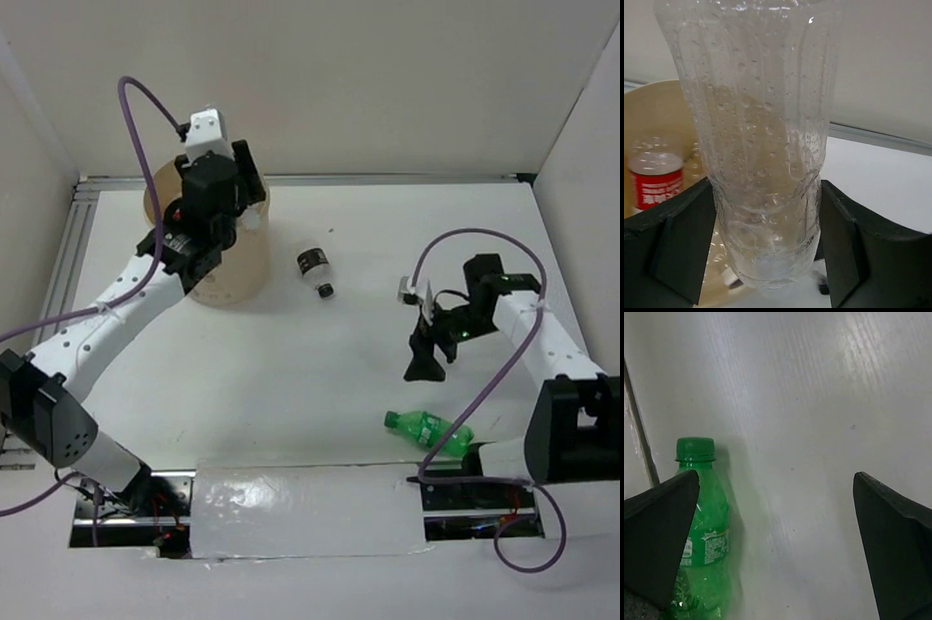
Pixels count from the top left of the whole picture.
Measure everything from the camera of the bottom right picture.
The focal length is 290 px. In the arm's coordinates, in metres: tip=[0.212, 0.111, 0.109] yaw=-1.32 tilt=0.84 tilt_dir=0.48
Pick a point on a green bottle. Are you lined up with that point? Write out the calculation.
Green bottle: at (699, 538)
Where the gripper would land if lowered straight down: (808, 456)
Error right in the picture ≈ -0.071 m
Error up in the picture ≈ -0.057 m
Picture right, in the arm's axes = (cos(yaw), sin(yaw)) = (cos(-1.32), sin(-1.32)) = (0.248, -0.969)
Picture up, in the arm's axes = (-sin(yaw), cos(yaw)) = (0.969, 0.248)
Move = error right × picture right + error up × picture up = -0.071 × (0.248, -0.969) + (-0.057) × (0.969, 0.248) = (-0.073, 0.055) m
New position = tip + move = (0.212, 0.111) + (-0.073, 0.055) = (0.139, 0.166) m
Distance to move = √((-0.073)² + 0.055²) = 0.091 m
Lined up (within 0.02 m)? 0.091 ≥ 0.02, so no
